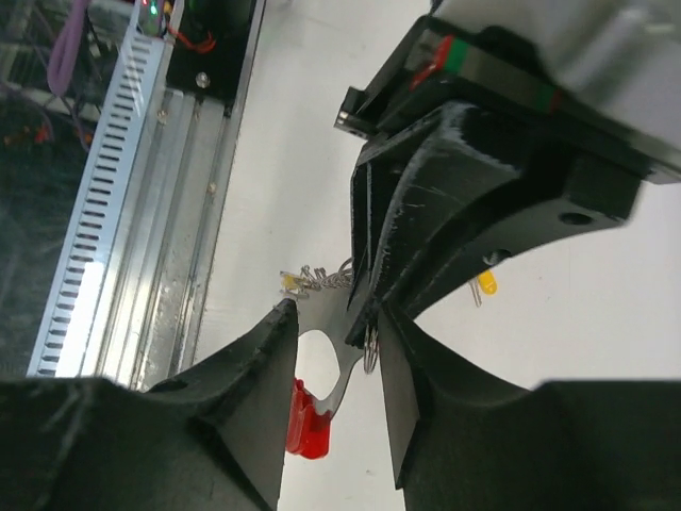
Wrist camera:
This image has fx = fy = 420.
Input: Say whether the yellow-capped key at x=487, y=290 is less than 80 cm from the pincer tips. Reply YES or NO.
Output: YES.
